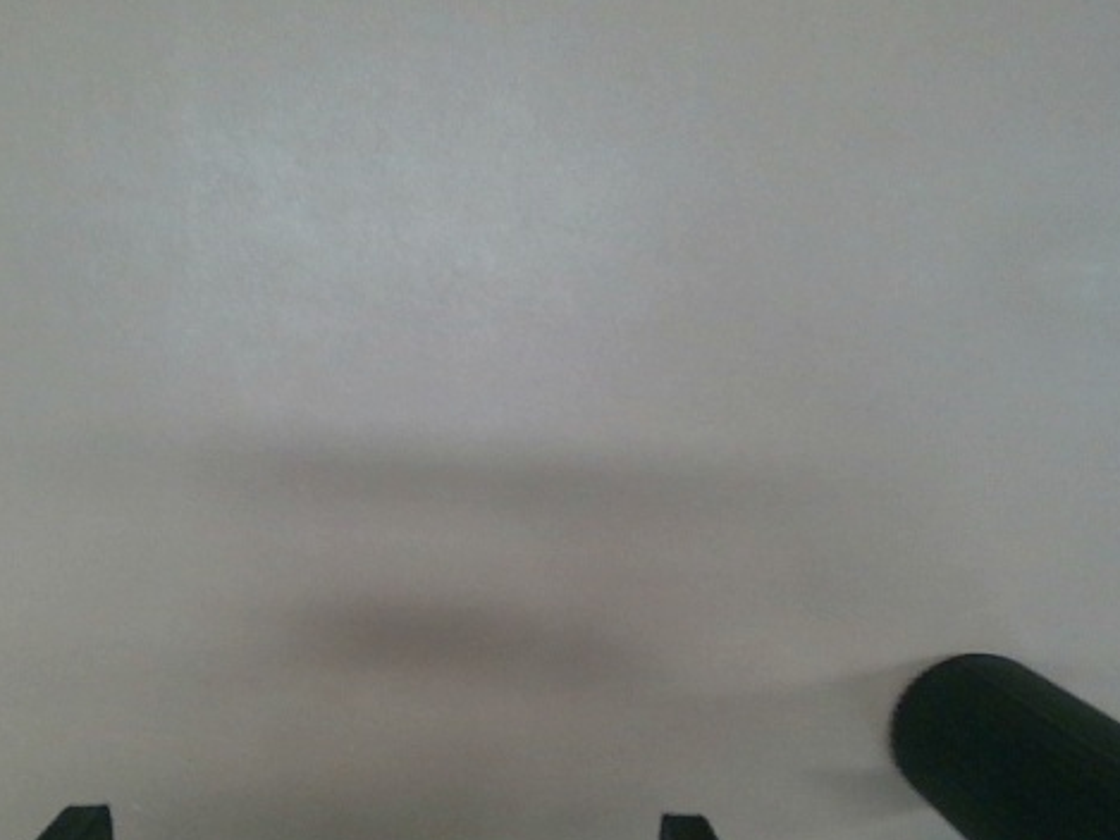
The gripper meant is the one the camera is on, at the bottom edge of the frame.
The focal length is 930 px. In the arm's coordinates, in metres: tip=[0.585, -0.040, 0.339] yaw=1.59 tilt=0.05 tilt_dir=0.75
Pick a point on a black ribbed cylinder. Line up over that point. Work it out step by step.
Black ribbed cylinder: at (1094, 819)
Going straight down, the gripper lands at: (406, 509)
Error right in the image ≈ 0.289 m
Error up in the image ≈ -0.116 m
Image right, in the arm's axes = (cos(yaw), sin(yaw)) = (cos(1.59), sin(1.59)) = (-0.019, 1.000)
Image up, in the arm's axes = (-sin(yaw), cos(yaw)) = (-1.000, -0.019)
Move = error right × image right + error up × image up = 0.289 × (-0.019, 1.000) + (-0.116) × (-1.000, -0.019) = (0.111, 0.291) m
New position = tip + move = (0.585, -0.040) + (0.111, 0.291) = (0.696, 0.251) m
Distance to move = √(0.111² + 0.291²) = 0.311 m
Lined up to begin with (within 0.02 m)? 0.311 ≥ 0.02, so no
